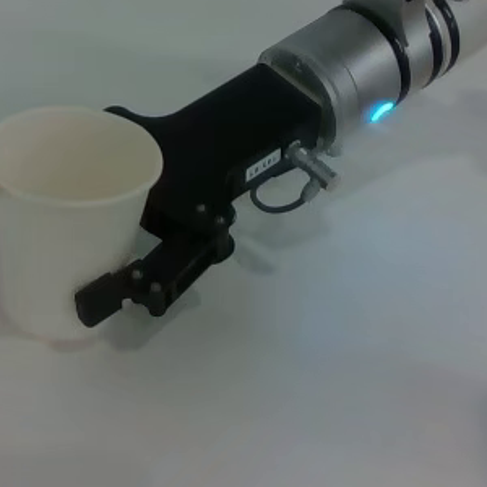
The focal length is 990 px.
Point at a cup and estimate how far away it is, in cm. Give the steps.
Position in the image: (73, 172)
Edge pixels: (73, 107), (73, 340)
Size in pixels = 340 - 107 = 233 px
Actual size ≈ 9.9 cm
Depth = focal length × actual size / size in pixels = 990 × 9.9 / 233 = 42.1 cm
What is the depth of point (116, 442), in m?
0.380
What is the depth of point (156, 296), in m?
0.396
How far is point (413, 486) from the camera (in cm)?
38.4
